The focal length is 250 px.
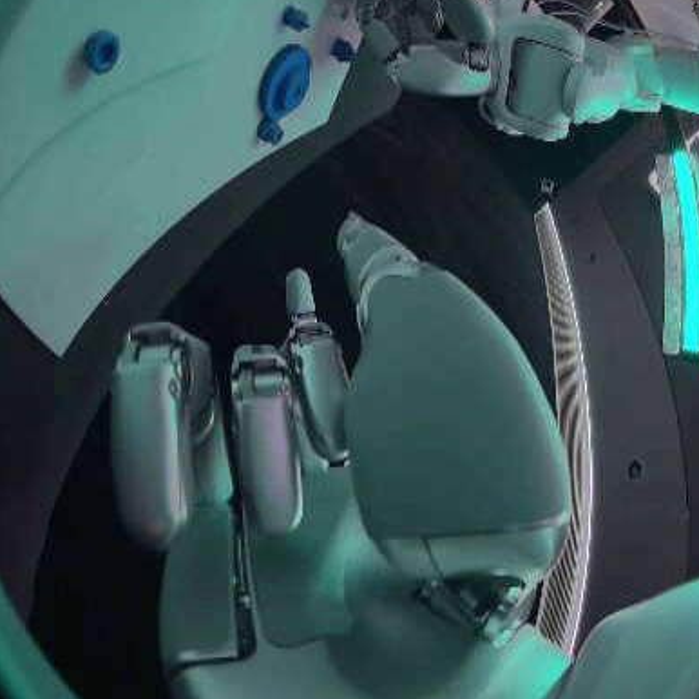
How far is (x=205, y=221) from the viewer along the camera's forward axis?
241 mm

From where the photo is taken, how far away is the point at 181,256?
23.5 cm

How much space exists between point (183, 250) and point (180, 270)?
0.02 metres

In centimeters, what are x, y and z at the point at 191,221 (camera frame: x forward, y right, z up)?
(21.7, -17.2, 10.5)

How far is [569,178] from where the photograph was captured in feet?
5.72

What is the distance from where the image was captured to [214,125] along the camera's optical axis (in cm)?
14.4

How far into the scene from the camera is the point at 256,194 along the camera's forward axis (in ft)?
1.01

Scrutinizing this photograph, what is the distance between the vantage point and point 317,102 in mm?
254

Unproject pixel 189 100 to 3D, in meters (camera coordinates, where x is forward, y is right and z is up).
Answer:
(0.107, -0.109, 0.126)

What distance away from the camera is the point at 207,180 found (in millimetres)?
181

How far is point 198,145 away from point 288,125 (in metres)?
0.14

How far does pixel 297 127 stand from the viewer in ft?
0.86

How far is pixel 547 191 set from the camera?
6.360ft

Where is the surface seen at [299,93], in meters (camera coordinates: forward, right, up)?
(0.176, -0.050, 0.190)

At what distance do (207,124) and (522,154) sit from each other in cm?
308.8
